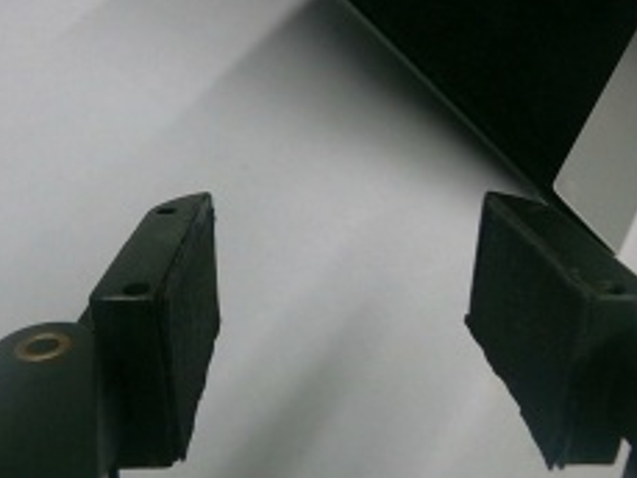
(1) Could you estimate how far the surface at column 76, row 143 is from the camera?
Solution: roughly 0.173 m
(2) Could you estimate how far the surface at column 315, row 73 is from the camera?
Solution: roughly 0.199 m
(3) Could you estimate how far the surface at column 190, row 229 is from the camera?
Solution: roughly 0.095 m
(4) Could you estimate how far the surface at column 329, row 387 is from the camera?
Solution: roughly 0.148 m
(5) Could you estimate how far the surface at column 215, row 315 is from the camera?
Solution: roughly 0.112 m
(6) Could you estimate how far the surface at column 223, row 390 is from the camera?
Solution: roughly 0.144 m
